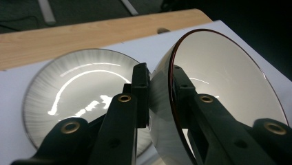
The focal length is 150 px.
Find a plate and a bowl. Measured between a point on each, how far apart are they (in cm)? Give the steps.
Plate: pixel (78, 93), depth ≈ 22.9 cm
Bowl: pixel (221, 90), depth ≈ 15.4 cm
Offset across the image ≈ 18.1 cm
Depth offset = 22.9 − 15.4 = 7.5 cm
Straight-line distance = √(offset across the image² + depth offset²) = √(18.1² + 7.5²) = 19.6 cm
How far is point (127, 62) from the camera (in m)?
0.261
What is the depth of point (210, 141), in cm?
5.5
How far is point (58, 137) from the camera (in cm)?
5.5
